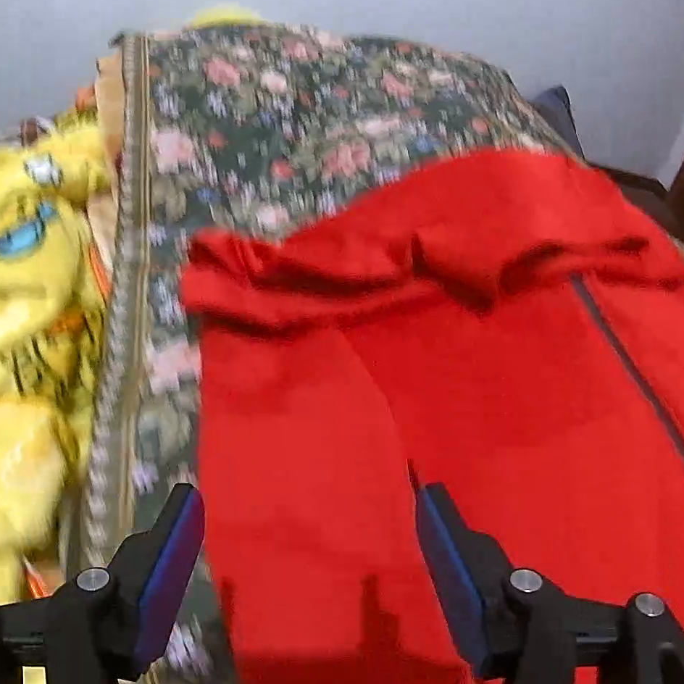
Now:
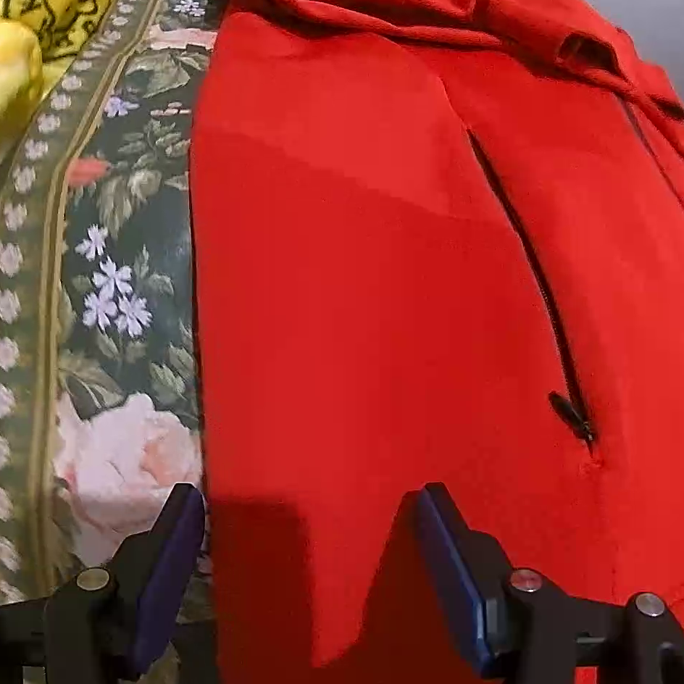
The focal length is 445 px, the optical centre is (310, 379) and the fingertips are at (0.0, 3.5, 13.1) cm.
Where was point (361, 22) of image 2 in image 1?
[312, 315]
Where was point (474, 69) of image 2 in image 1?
[419, 338]
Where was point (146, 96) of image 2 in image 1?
[161, 463]
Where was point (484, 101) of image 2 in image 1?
[429, 388]
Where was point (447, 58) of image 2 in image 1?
[393, 332]
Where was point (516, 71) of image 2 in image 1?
[459, 319]
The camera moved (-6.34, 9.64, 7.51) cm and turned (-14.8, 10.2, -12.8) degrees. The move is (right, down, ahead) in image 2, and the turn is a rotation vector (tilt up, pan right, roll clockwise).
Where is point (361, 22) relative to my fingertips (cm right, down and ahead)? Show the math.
In image 1: (312, 315)
Lens distortion: too large to triangulate
Depth by eye ≈ 20.7 cm
Right of the camera ≈ 3.1 cm
Down from the camera ≈ -22.0 cm
Offset = (right, down, depth) - fingertips = (3.1, -22.0, 20.7) - (0.0, 3.5, 13.1) = (3.1, -25.5, 7.6) cm
Between the fingers? no
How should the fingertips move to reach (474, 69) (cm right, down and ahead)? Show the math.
In image 1: (419, 338)
Lens distortion: too large to triangulate
Depth by eye ≈ 19.6 cm
Right of the camera ≈ 9.4 cm
Down from the camera ≈ -17.7 cm
Offset = (right, down, depth) - fingertips = (9.4, -17.7, 19.6) - (0.0, 3.5, 13.1) = (9.4, -21.2, 6.5) cm
Between the fingers? no
